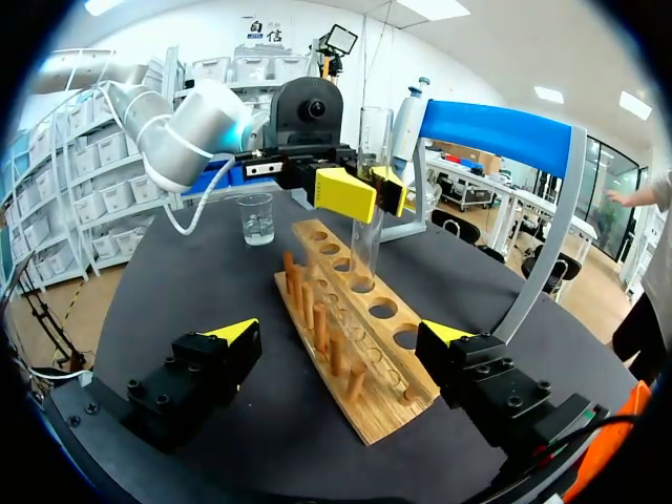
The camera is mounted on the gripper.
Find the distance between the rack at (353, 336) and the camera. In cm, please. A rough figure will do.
21 cm.
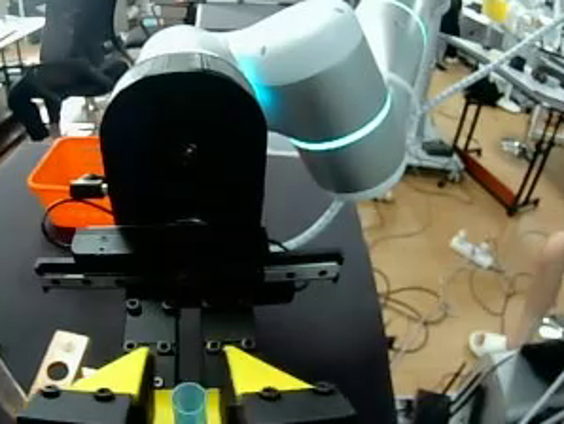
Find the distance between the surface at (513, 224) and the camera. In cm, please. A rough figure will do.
209 cm.
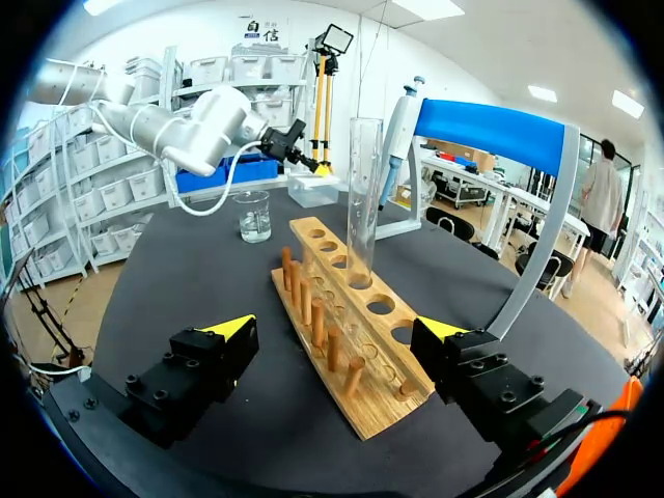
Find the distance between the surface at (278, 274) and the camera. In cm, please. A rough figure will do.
29 cm.
